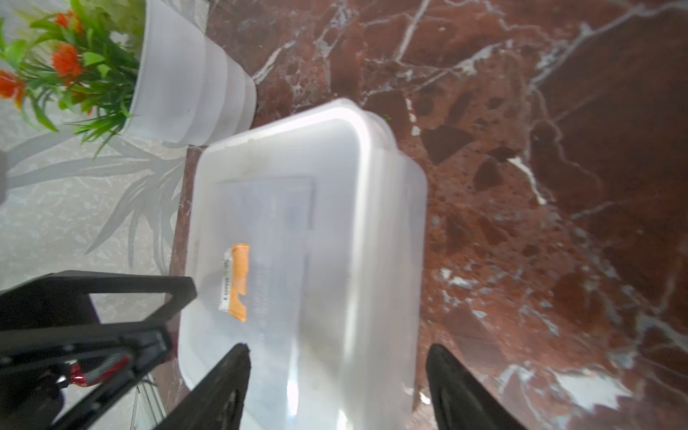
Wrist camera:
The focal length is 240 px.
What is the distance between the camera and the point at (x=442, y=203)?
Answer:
15.0 centimetres
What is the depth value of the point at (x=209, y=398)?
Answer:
6.7 centimetres
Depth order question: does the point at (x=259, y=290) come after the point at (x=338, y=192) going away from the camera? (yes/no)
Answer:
yes
